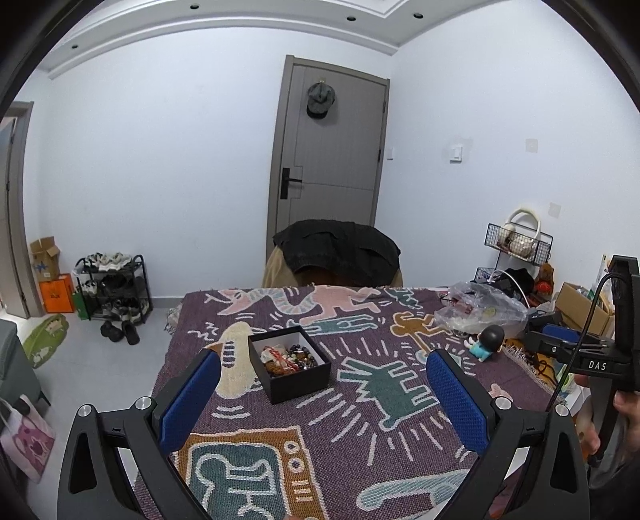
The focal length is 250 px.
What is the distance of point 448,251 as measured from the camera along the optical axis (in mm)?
1232

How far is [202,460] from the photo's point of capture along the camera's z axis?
22.5 centimetres

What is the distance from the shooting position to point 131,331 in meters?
1.32

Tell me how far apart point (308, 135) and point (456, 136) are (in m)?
1.04

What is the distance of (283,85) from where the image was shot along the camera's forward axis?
4.497 ft

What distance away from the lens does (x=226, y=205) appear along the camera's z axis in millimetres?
1647

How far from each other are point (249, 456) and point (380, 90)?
2.30 metres

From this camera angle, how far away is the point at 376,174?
1876 millimetres

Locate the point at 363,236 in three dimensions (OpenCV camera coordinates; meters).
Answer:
(0.159, -0.162, 0.942)

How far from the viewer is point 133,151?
122.8 cm

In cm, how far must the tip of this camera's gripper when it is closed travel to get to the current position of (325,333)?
42.0

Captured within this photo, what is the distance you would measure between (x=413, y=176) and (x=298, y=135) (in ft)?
2.85

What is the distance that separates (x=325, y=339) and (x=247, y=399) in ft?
0.74

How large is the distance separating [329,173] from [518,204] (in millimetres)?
1355

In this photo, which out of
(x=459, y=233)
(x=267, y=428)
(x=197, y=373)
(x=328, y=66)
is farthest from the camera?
(x=328, y=66)

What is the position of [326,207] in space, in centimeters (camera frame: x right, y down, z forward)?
(3.5, -55.8, 187.5)

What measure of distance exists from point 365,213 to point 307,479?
197.2 cm

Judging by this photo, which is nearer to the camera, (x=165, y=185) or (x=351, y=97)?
(x=165, y=185)

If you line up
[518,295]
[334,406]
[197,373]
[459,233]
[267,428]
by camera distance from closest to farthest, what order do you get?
[197,373] < [267,428] < [334,406] < [518,295] < [459,233]

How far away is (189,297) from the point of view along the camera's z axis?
22.83 inches

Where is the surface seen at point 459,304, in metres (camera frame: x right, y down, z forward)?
(0.388, 0.074, 0.616)

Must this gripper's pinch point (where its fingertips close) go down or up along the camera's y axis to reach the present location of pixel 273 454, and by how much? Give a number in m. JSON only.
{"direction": "down", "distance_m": 0.196}

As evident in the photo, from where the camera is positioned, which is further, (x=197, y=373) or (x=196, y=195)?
(x=196, y=195)

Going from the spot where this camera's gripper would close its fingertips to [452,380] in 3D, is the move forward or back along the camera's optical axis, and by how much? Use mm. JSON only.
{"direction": "back", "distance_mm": 45}

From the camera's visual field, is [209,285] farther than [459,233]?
Yes

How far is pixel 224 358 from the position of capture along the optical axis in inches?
16.57

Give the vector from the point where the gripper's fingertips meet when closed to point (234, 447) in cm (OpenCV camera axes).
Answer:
(-11.7, 19.0, 12.6)
